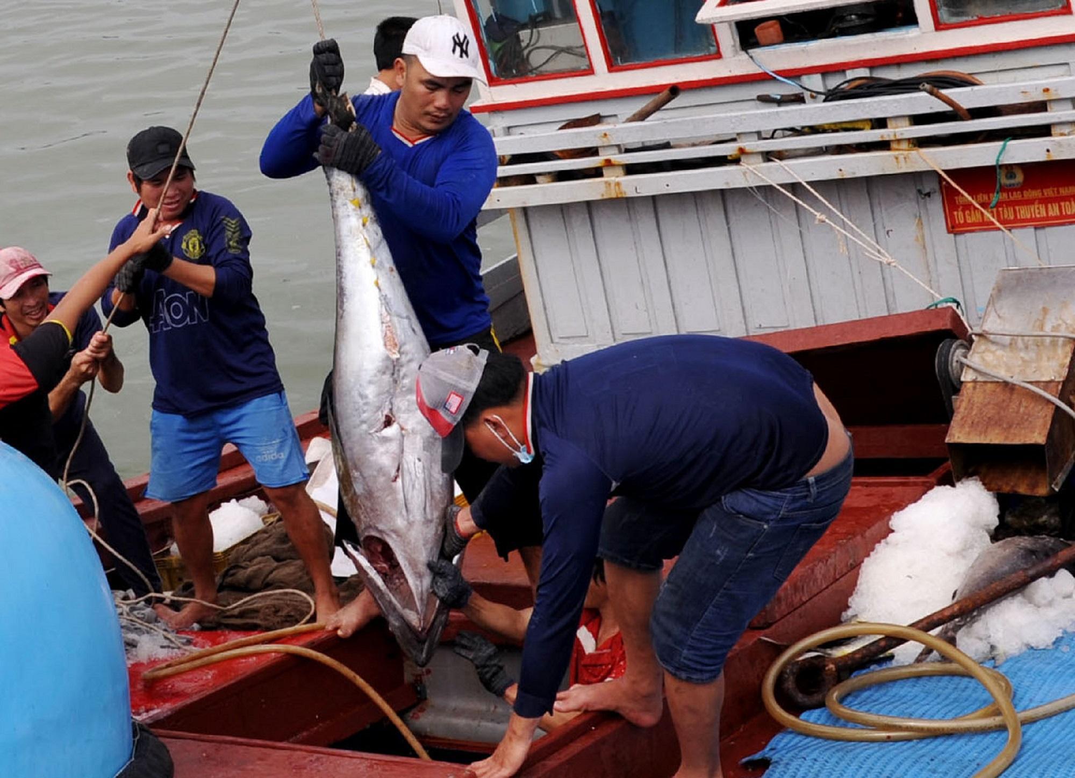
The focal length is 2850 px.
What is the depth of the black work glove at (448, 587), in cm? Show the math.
Endpoints: (434, 560), (463, 608)
Actual size ~ 17.3 cm
Apparent size = sqrt((463 - 434)**2 + (608 - 560)**2) = 56 px
Distance from the camera = focal length * actual size / apparent size = 2850 * 17.3 / 56 = 880.4 cm
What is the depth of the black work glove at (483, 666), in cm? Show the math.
Endpoints: (459, 631), (507, 689)
Actual size ~ 22.5 cm
Apparent size = sqrt((507 - 459)**2 + (689 - 631)**2) = 75 px
Distance from the camera = focal length * actual size / apparent size = 2850 * 22.5 / 75 = 855.0 cm
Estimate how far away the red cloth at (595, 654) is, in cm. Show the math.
Endpoints: (592, 609), (592, 684)
Actual size ~ 24.9 cm
Apparent size = 684 - 609 = 75 px
Distance from the camera = focal length * actual size / apparent size = 2850 * 24.9 / 75 = 946.2 cm
